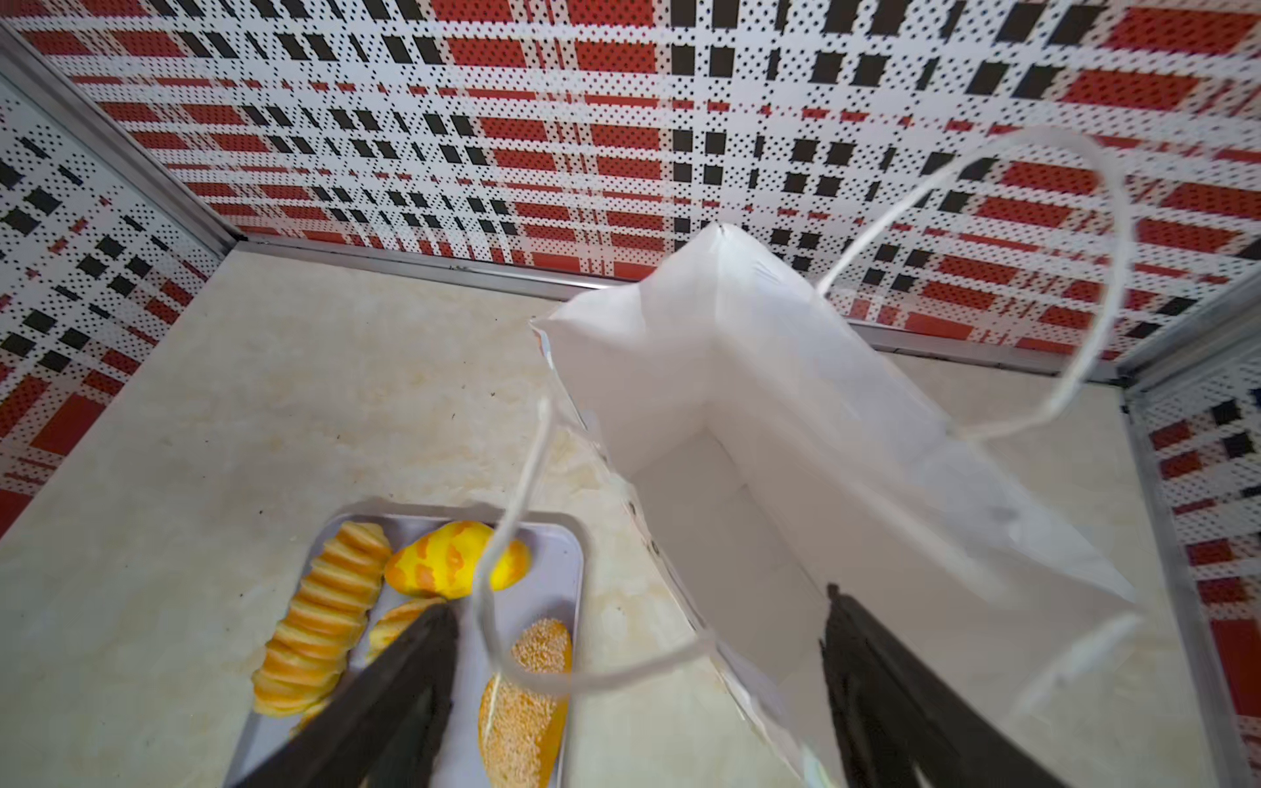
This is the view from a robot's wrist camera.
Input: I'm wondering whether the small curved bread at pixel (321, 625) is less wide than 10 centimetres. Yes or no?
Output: yes
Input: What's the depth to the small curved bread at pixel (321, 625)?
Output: Roughly 368 millimetres from the viewpoint.
